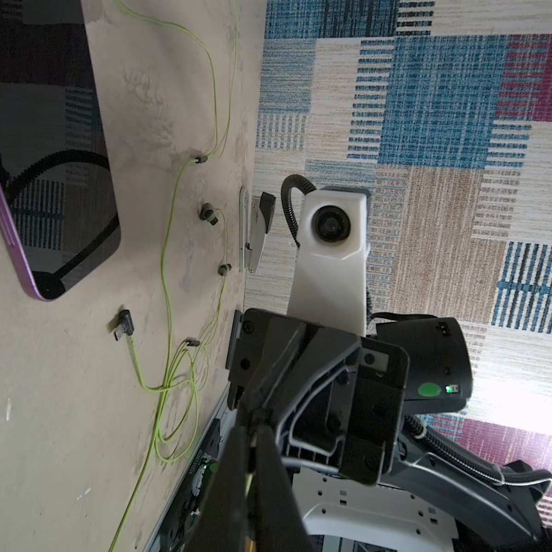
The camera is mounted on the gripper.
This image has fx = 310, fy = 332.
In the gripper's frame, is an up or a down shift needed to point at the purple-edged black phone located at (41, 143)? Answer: Up.
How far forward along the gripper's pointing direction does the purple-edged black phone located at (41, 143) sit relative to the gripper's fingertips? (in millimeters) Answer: ~84 mm.
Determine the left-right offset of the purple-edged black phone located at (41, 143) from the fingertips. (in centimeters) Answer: Left: 9.7 cm.
